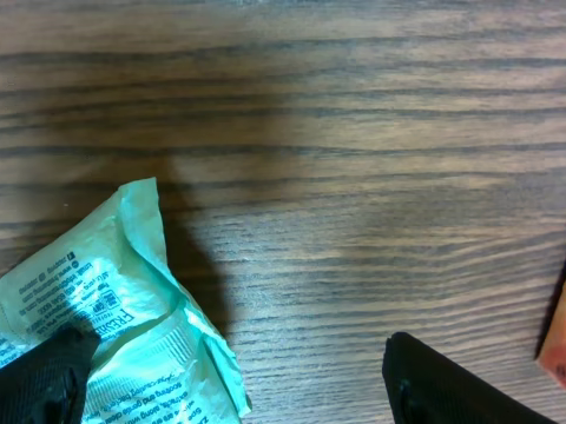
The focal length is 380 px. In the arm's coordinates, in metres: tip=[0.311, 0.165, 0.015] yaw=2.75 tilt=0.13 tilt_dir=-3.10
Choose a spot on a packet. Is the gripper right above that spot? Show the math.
Packet: pixel (97, 284)
Going straight down, the gripper lands at: (231, 299)
Error right in the image ≈ -0.033 m
Error up in the image ≈ 0.019 m
Image right, in the arm's axes = (cos(yaw), sin(yaw)) = (cos(2.75), sin(2.75)) = (-0.924, 0.382)
Image up, in the arm's axes = (-sin(yaw), cos(yaw)) = (-0.382, -0.924)
Move = error right · image right + error up · image up = -0.033 · (-0.924, 0.382) + 0.019 · (-0.382, -0.924) = (0.023, -0.030) m
New position = tip + move = (0.311, 0.165) + (0.023, -0.030) = (0.334, 0.135) m
Distance to move = √(0.023² + (-0.030)²) = 0.038 m
Lined up (within 0.02 m)? 0.038 ≥ 0.02, so no
